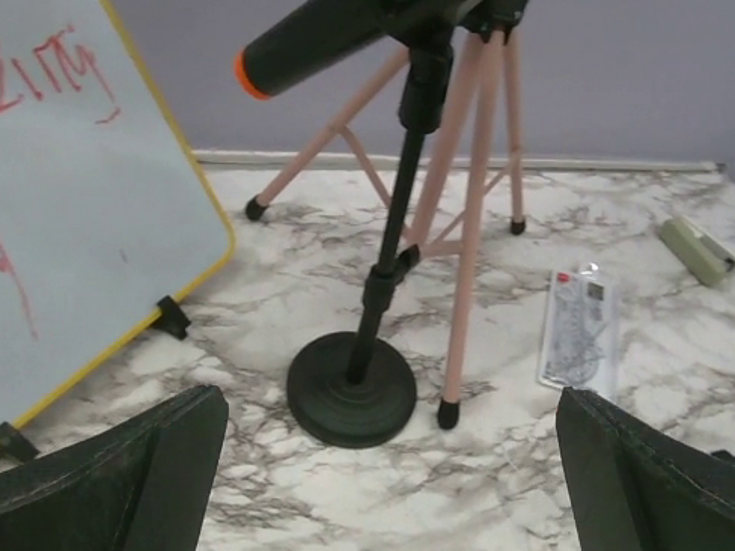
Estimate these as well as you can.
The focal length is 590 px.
**Seen through the back of a slide of this image, which side holds the pink tripod at (490, 57), left or right?**
Left

**For a narrow frame that holds only half the photo, right or left, which half should go in so the pink tripod at (490, 57) is included?**
Right

